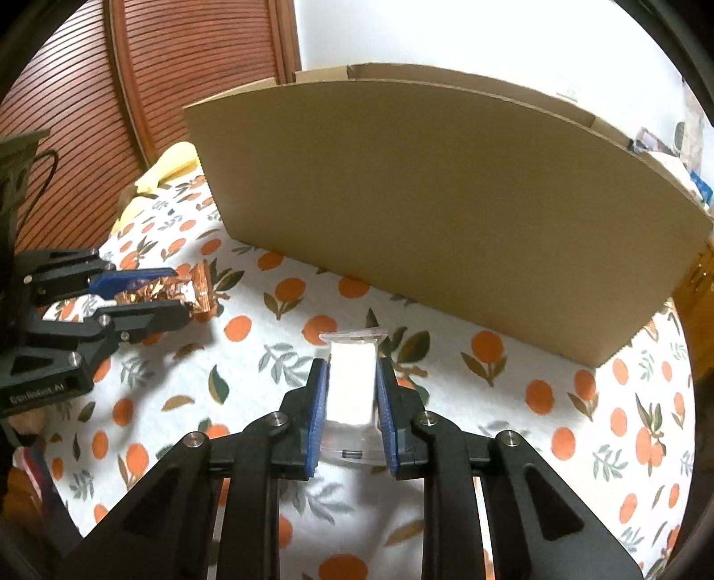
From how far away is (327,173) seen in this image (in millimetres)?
123

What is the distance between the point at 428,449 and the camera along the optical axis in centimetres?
6.8

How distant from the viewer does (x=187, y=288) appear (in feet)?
0.449

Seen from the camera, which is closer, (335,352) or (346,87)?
(346,87)

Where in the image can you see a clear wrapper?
[352, 383]

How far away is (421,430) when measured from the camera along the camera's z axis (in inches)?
2.87

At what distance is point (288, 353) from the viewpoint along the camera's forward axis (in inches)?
5.86

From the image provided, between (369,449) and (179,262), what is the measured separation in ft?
0.703

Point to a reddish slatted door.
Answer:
[156,67]

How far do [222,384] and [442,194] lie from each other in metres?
0.146

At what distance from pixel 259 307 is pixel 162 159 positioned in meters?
0.608

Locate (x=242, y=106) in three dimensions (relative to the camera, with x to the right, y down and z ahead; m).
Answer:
(-0.055, -0.098, 0.110)

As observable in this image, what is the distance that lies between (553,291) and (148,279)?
221 millimetres

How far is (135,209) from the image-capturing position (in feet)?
1.336

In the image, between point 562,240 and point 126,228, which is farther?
point 126,228

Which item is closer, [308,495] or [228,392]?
[308,495]

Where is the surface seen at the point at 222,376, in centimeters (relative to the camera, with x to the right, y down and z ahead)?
(-7.2, 4.6, 14.0)

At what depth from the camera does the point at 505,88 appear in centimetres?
19.2

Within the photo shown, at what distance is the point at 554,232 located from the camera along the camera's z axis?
8.5 cm
